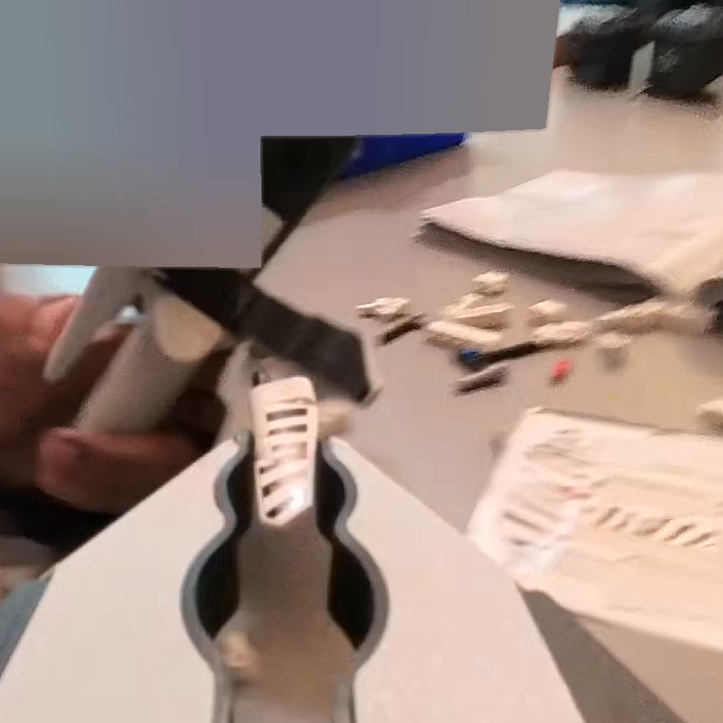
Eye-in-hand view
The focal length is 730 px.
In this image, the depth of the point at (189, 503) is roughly 0.106 m.
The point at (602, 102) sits 0.758 m from the camera.
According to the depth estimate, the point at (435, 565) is 0.096 m from the camera.
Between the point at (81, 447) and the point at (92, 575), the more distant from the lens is the point at (81, 447).
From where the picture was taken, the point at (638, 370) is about 0.343 m away.
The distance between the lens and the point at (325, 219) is 0.566 m.
